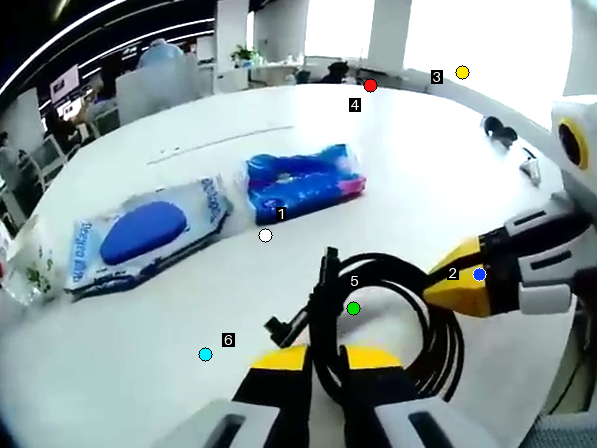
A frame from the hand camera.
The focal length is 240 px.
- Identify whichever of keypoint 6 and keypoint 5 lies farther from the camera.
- Keypoint 5.
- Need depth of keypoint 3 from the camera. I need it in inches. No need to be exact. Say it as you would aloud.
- Fifty-eight inches.
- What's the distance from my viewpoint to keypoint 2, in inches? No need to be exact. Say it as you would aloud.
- Four inches.
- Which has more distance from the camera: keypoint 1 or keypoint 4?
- Keypoint 4.
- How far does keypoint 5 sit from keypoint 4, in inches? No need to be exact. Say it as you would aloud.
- One hundred eight inches.
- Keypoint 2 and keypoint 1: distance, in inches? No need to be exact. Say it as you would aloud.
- Seven inches.
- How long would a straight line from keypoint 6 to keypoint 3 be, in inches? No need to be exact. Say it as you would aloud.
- One hundred three inches.
